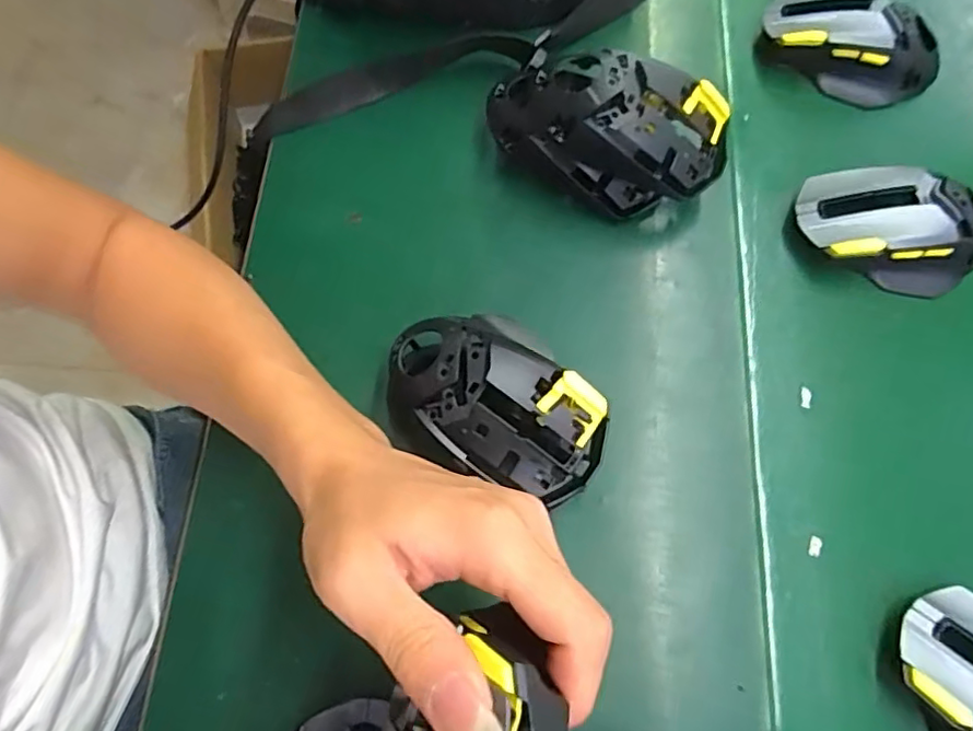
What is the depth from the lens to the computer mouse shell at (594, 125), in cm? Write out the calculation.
Edge pixels: (486, 122), (729, 122)
Real size parallel to the image plane ≈ 14.4 cm
Apparent size = 729 - 486 = 243 px
Focal length ≈ 640 px
Depth = focal length * real size / apparent size = 640 * 14.4 / 243 = 37.9 cm
